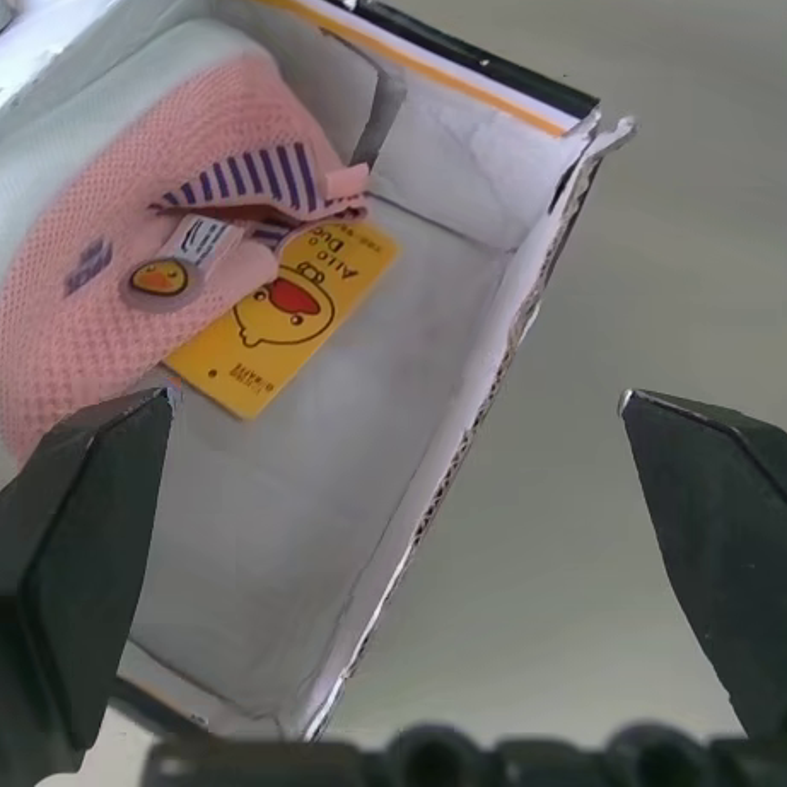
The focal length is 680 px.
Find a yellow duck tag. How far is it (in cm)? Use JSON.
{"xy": [244, 359], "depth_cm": 20.5}
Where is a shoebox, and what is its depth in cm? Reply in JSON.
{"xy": [297, 509], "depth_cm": 19.5}
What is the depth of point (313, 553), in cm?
19.0
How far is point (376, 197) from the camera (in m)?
0.238
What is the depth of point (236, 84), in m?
0.199
